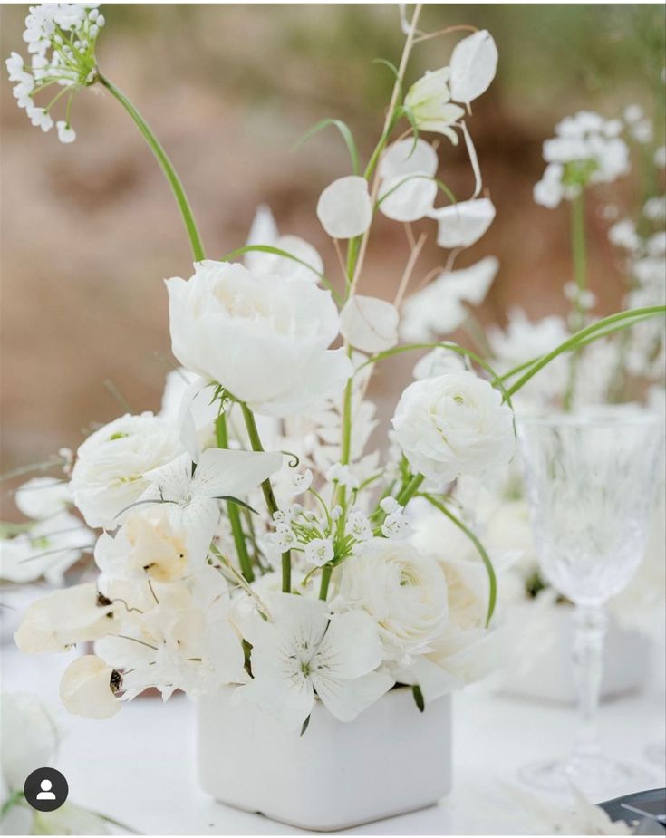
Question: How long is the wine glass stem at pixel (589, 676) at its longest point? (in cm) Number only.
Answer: 8.3

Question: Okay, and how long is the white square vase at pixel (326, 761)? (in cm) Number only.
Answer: 12.5

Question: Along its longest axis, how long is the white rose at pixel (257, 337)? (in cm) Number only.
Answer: 8.5

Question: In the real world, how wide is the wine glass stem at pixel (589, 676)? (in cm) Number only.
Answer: 1.4

